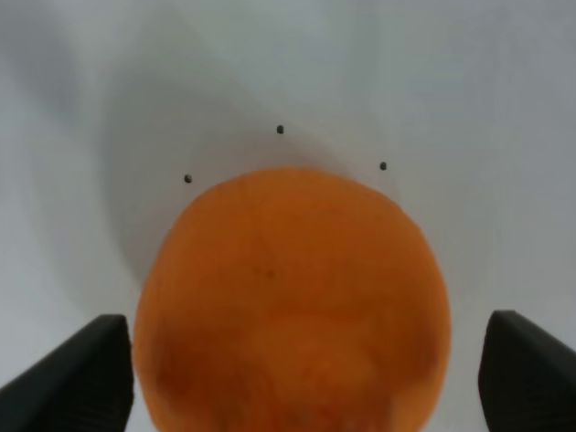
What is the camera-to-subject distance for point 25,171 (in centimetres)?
17.3

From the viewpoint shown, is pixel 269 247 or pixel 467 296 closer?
pixel 269 247

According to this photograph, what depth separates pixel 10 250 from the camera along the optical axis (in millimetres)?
181

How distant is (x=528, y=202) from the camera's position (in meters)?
0.182

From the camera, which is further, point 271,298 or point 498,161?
point 498,161

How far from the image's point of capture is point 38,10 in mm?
158

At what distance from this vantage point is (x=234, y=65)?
0.539 ft

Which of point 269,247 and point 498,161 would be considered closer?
point 269,247

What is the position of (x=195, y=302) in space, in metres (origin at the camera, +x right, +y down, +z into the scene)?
(-0.020, 0.019, 0.120)

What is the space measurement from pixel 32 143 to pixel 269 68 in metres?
0.075

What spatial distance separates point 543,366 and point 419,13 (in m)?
0.108

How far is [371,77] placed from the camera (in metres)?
0.167

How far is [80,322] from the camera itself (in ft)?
0.624

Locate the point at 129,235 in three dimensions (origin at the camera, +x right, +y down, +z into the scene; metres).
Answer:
(-0.051, 0.006, 0.180)

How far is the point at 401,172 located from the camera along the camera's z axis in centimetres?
17.7

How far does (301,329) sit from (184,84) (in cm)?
8.8

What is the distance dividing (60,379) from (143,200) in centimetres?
9.5

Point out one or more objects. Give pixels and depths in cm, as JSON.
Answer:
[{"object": "orange", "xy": [293, 305], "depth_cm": 11.6}]
